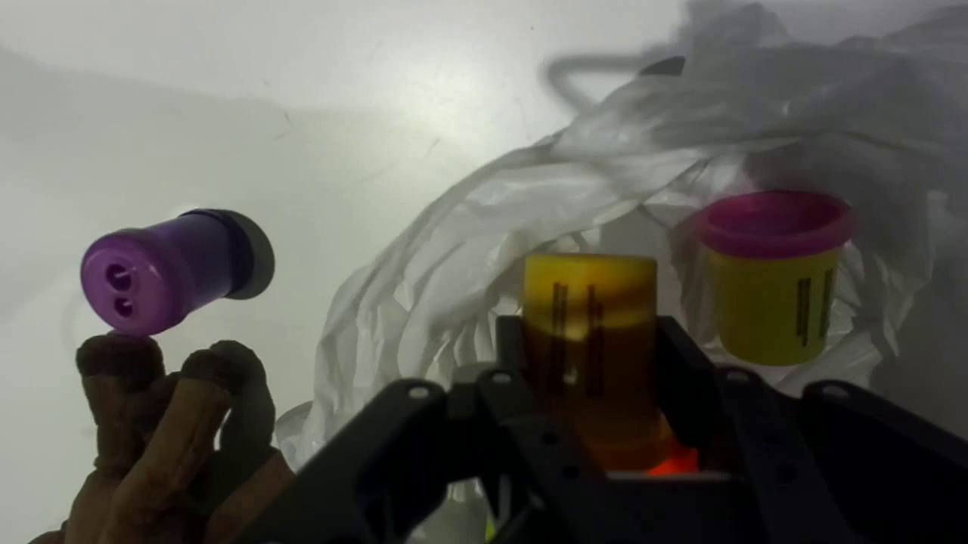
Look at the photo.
As for the yellow tub near 588,291 and the pink-lidded tub near 778,298, the farther away is the pink-lidded tub.
Lengthwise, the pink-lidded tub near 778,298 comes in at around 6.6 centimeters.
